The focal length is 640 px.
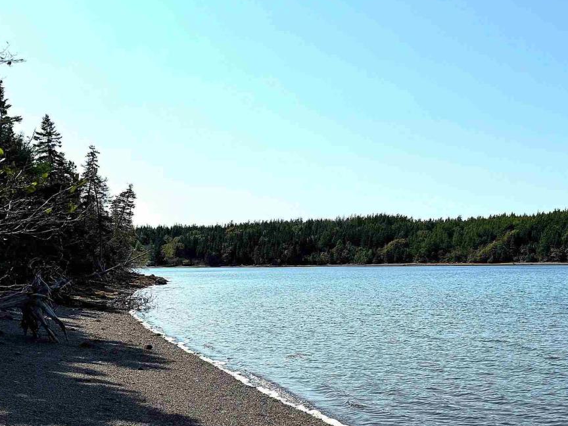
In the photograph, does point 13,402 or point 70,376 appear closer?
point 13,402

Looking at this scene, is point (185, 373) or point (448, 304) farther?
point (448, 304)

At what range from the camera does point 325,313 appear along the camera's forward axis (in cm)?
4933

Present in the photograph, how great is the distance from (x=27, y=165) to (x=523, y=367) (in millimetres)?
21228

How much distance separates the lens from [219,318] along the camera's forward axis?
4711 centimetres

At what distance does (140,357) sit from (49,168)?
19.3 m

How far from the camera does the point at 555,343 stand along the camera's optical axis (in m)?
30.3

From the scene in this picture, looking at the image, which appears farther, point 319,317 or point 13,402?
point 319,317

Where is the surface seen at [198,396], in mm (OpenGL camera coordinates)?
(-2366, -5109, -17485)

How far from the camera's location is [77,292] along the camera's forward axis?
184ft

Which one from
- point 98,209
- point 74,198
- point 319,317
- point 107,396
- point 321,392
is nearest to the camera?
point 74,198

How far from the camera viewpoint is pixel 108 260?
77.4 m

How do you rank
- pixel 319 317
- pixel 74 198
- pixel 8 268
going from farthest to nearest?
pixel 319 317 → pixel 8 268 → pixel 74 198

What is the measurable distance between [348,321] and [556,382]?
2325cm

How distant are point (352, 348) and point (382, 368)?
5.95 m

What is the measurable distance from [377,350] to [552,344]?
888 centimetres

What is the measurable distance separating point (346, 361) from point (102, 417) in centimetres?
1360

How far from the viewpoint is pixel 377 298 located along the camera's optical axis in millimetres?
68637

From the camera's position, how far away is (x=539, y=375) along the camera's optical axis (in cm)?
2172

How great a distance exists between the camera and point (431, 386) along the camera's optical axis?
20.1 metres

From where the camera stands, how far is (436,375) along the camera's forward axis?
72.4ft

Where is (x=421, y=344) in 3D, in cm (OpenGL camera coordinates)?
(674, -644, -3055)

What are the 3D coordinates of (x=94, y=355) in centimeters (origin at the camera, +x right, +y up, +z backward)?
(-691, -526, -2341)
